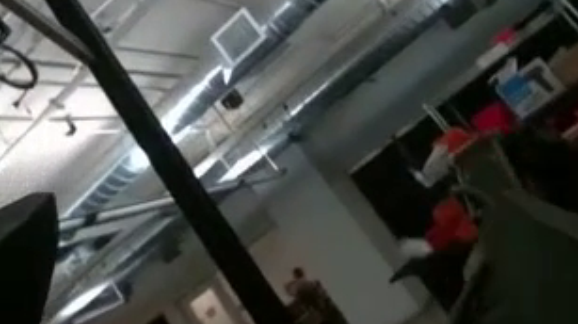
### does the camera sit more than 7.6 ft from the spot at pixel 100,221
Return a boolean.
true

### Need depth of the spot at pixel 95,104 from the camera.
12.7 ft

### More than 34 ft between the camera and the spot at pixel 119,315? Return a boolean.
false

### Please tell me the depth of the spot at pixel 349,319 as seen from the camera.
17.2 ft

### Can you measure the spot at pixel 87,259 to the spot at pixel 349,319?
7.6 ft

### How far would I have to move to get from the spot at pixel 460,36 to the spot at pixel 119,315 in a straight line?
12.1 ft

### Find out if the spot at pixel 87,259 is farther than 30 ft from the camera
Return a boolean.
false

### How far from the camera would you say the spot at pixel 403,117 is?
16.9 ft

